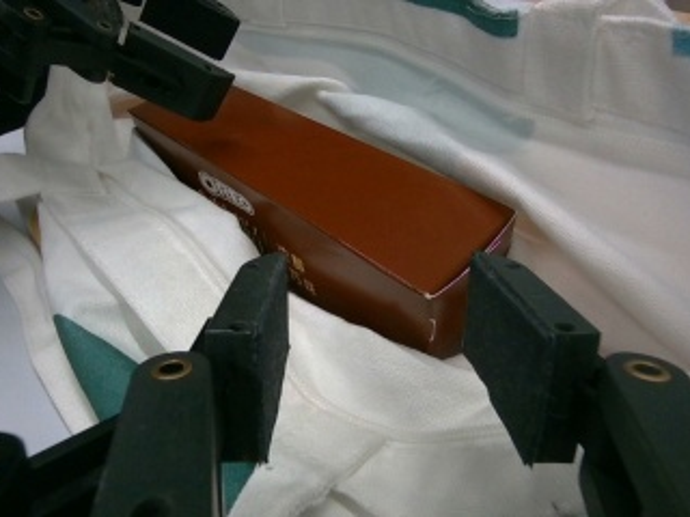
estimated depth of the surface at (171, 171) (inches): 9
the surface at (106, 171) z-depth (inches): 9
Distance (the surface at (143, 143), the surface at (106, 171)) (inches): 1
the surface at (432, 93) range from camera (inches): 8
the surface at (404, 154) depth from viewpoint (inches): 8
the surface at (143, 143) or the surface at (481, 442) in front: surface at (481, 442)
